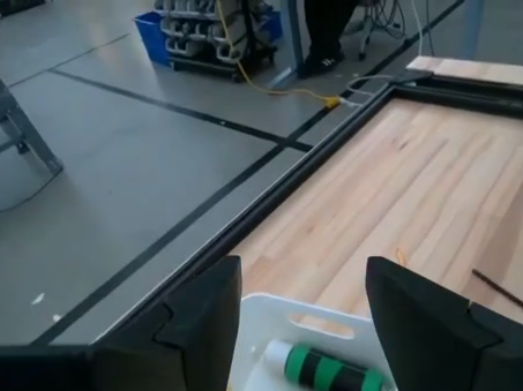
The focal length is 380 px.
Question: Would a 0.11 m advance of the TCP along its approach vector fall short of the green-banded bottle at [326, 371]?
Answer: yes

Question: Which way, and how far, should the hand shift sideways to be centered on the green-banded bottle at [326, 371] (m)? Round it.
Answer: right: 0.03

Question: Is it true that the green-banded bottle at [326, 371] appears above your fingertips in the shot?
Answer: no

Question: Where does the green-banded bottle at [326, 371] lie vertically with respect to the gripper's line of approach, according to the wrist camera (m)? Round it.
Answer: down: 0.17

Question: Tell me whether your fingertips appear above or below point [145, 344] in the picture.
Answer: above

